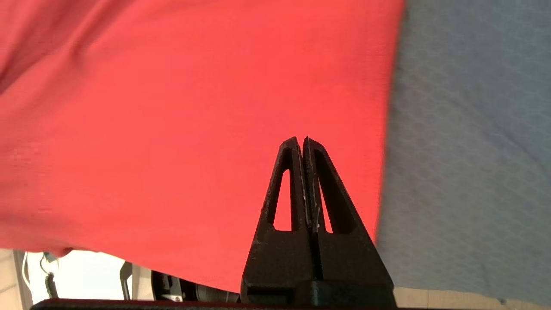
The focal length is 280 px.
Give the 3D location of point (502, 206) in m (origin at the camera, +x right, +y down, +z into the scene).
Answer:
(0.136, 0.030, 0.165)

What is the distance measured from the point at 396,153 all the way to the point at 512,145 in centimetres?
6.2

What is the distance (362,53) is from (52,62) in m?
0.251

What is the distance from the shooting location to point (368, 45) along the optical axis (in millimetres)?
164

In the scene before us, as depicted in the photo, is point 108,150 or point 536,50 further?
point 108,150

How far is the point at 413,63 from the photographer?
0.162 metres

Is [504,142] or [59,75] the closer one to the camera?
[504,142]

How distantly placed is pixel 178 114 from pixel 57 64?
0.118 m

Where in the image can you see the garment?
(193, 107)

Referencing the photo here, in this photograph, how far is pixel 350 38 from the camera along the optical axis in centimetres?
16.6

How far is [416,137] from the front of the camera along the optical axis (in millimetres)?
171

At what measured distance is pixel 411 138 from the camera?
17.2 cm

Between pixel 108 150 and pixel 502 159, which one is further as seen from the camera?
pixel 108 150

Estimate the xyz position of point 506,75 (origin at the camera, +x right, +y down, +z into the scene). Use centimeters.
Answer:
(12.6, -4.4, 15.0)

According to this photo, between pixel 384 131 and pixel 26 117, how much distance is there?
12.50 inches

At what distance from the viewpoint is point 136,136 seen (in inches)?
9.21

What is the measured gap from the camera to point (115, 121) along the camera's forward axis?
236 millimetres

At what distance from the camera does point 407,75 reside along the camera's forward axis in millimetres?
164
